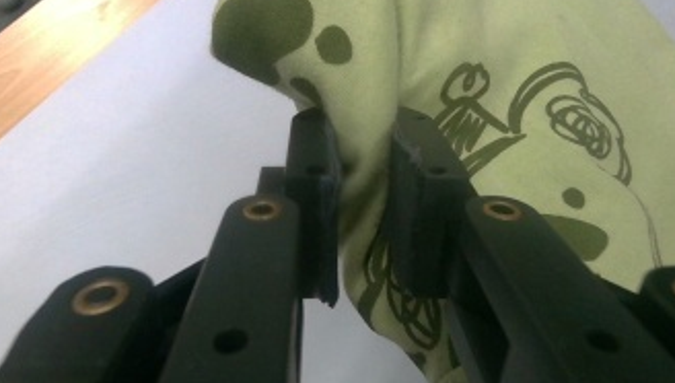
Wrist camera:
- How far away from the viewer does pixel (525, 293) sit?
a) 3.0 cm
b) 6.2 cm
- b
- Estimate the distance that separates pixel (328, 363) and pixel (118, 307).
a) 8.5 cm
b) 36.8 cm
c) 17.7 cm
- c
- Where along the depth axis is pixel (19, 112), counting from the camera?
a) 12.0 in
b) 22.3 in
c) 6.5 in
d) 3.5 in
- a
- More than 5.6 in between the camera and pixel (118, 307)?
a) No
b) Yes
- a
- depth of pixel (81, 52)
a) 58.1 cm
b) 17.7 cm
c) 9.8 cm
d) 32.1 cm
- d
